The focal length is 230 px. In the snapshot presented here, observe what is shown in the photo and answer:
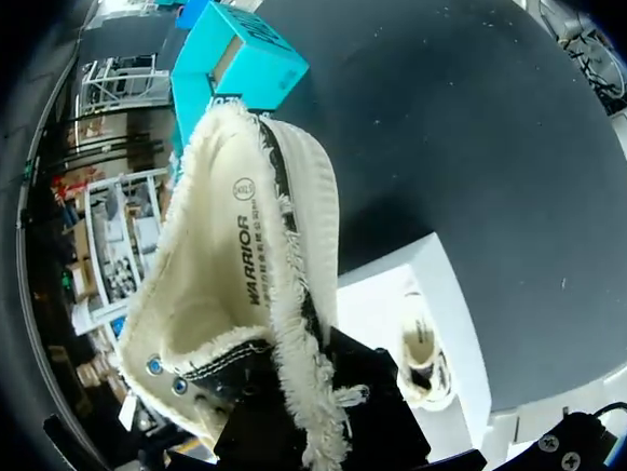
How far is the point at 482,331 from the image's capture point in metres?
0.265

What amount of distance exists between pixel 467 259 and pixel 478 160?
142 mm

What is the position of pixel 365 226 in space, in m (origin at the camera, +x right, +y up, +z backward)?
(0.087, 0.016, -0.377)

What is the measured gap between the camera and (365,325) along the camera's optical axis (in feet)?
1.371

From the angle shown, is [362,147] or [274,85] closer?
[362,147]

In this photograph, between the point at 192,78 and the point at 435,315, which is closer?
the point at 435,315

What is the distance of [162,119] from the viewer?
2732 mm

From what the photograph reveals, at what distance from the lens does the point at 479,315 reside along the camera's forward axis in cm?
26.8

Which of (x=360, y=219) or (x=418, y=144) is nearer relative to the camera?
(x=418, y=144)

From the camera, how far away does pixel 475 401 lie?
19.4 cm

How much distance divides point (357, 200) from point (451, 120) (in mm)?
202

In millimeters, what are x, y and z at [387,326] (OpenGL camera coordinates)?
(139, -169, -386)

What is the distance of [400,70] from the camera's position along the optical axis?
0.265 meters

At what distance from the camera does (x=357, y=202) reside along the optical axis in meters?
0.376

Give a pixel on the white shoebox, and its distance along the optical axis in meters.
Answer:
(395, 296), 0.363 meters

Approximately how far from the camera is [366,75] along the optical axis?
30.3 cm

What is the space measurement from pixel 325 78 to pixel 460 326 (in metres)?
0.459

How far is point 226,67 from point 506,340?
94.5 centimetres

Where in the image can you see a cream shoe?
[237,296]
